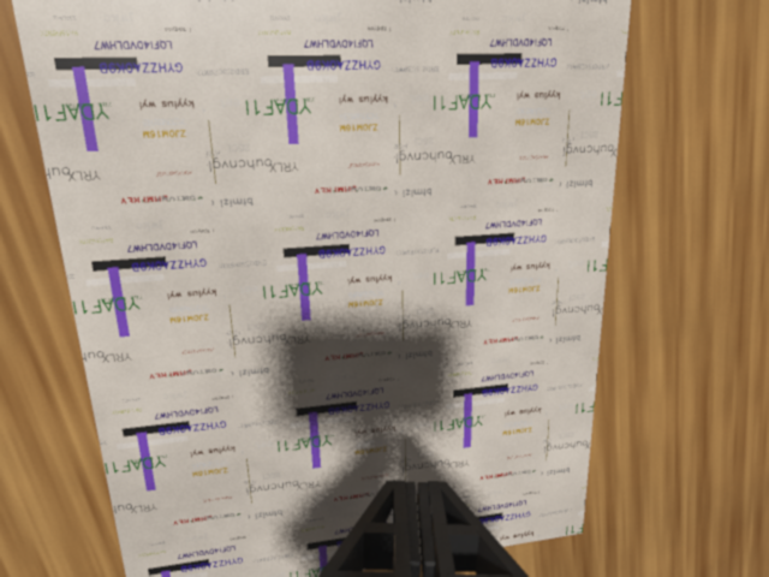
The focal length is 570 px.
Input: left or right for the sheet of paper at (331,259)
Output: That's left.
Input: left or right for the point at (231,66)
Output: That's left.
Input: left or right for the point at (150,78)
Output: That's left.
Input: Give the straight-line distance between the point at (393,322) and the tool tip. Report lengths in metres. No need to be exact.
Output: Looks like 0.10 meters.
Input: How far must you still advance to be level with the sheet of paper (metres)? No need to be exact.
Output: Roughly 0.10 meters.
